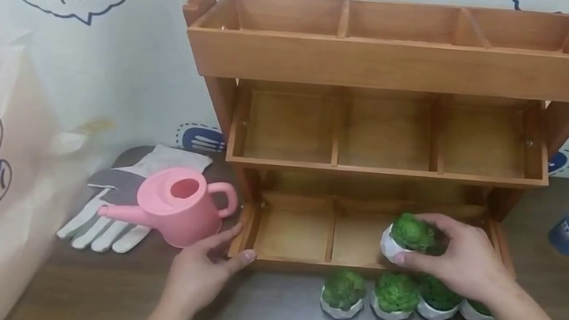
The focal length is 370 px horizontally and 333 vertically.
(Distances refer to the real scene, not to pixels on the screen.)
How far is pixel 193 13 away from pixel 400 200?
46.7 cm

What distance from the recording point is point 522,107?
0.48 m

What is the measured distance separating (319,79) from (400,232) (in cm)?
26.0

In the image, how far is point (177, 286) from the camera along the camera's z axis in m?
0.50

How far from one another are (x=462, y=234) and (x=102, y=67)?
54.7 cm

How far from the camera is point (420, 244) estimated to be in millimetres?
467

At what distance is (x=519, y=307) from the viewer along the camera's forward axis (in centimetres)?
35.7

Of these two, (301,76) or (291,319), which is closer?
(301,76)

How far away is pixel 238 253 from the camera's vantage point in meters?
0.57

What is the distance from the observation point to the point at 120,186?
2.484ft

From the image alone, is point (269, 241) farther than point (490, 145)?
Yes

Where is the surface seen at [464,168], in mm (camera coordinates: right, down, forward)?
(239, 12, 466)

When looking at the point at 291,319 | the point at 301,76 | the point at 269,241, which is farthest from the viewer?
the point at 269,241

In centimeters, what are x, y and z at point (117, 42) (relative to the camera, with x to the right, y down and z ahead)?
(-21.7, -17.3, 53.4)

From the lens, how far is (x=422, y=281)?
19.76 inches

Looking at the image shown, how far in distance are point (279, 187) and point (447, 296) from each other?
1.142ft

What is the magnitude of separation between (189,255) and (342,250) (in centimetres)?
23.4

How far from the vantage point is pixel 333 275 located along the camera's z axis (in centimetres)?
51.4

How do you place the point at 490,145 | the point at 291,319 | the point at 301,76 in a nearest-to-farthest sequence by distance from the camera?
the point at 301,76, the point at 490,145, the point at 291,319

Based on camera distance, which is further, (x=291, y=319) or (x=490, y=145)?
(x=291, y=319)

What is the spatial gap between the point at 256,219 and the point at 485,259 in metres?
0.36

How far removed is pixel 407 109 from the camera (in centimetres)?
50.0

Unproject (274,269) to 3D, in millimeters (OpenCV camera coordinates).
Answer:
(-13, 185, 574)
